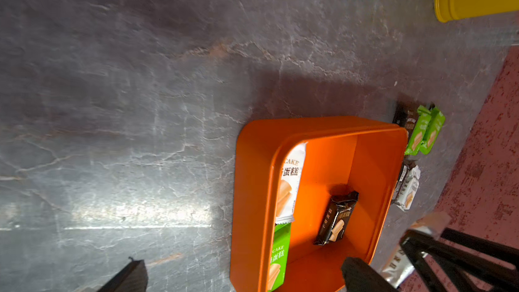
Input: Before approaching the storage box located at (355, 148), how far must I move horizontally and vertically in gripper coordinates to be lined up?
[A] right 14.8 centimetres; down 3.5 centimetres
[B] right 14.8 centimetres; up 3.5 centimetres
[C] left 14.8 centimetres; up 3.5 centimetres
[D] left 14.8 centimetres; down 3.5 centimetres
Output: A
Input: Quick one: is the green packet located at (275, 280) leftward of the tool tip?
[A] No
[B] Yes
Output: A
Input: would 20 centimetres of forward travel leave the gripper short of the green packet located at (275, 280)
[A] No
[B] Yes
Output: A
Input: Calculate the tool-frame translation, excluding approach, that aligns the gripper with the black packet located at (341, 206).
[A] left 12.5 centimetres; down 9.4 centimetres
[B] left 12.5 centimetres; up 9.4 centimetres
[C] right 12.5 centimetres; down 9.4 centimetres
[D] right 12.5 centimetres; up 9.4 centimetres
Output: C
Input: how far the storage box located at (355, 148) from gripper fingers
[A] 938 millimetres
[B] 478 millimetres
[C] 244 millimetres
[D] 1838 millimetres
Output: C
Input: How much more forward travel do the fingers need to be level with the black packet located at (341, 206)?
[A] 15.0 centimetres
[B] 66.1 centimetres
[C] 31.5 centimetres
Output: A
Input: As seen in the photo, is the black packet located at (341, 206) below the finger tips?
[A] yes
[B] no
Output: B
